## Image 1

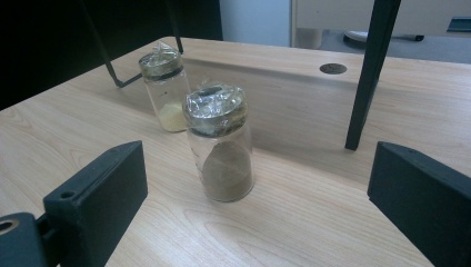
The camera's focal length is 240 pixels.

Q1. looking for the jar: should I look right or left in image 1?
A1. left

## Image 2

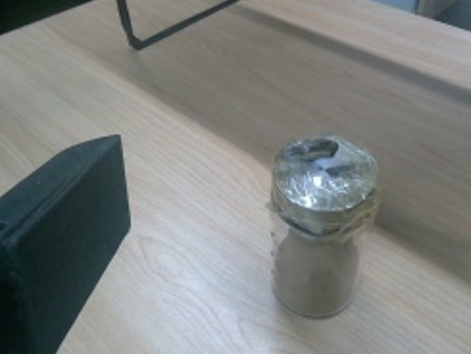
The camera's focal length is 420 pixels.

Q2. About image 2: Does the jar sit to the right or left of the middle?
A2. right

